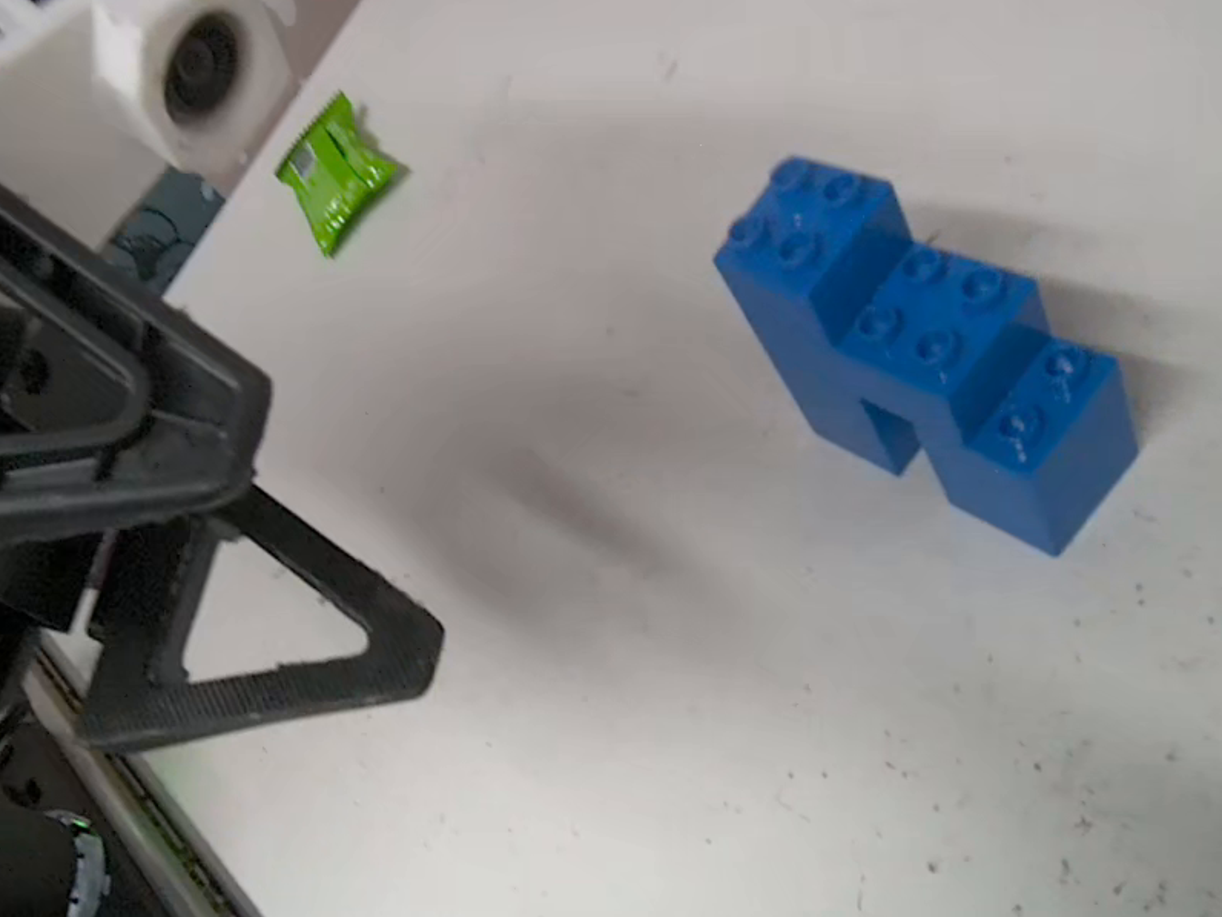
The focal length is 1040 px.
An arm moving in from the image's right side grabs the first object it reaches horizontally. Which is it, the square blue lego brick at <1046, 460> or the green packet at <340, 171>?
the square blue lego brick
Would the test x < width / 2 evaluate to true for the blue lego assembly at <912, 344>?
no
If a tracker's offset is estimated x minus true x (rightward positive), and it put the estimate on the square blue lego brick at <1046, 460> when the truth was the green packet at <340, 171>, is the offset negative or positive?
positive
Assuming they are the same real size, which would fill more of this camera's frame, the blue lego assembly or the green packet at <340, 171>?
the blue lego assembly
Judging sizes from this photo as if everything were the same distance away, would you overestimate or underestimate the size of the blue lego assembly relative to the green packet at <340, 171>?
overestimate
Scanning upward from the bottom edge of the image, which of the green packet at <340, 171> or the blue lego assembly do you hit first?
the blue lego assembly
